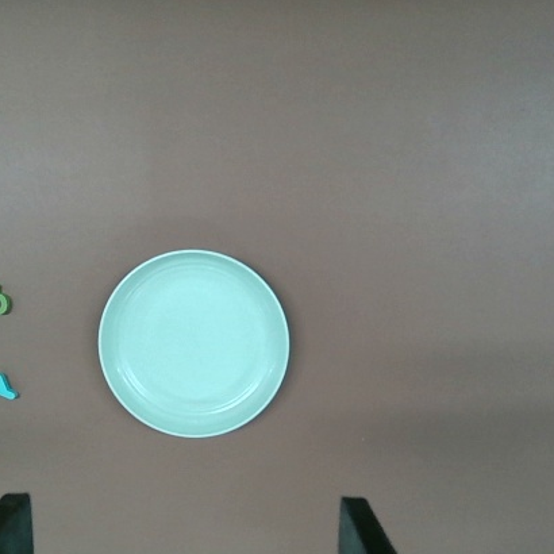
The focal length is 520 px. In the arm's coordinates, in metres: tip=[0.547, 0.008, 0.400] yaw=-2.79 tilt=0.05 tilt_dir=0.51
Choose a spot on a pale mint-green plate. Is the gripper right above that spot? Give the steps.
Pale mint-green plate: pixel (192, 333)
Where the gripper would land: (231, 327)
Offset right in the image ≈ -0.042 m
Offset up in the image ≈ -0.006 m
Image right, in the arm's axes = (cos(yaw), sin(yaw)) = (cos(-2.79), sin(-2.79)) = (-0.939, -0.344)
Image up, in the arm's axes = (-sin(yaw), cos(yaw)) = (0.344, -0.939)
Move = offset right * image right + offset up * image up = -0.042 * (-0.939, -0.344) + (-0.006) * (0.344, -0.939) = (0.037, 0.020) m
New position = tip + move = (0.547, 0.008) + (0.037, 0.020) = (0.584, 0.028) m
Length of the move = sqrt(0.037^2 + 0.020^2) = 0.042 m
Lined up (within 0.02 m)? 0.042 >= 0.02, so no
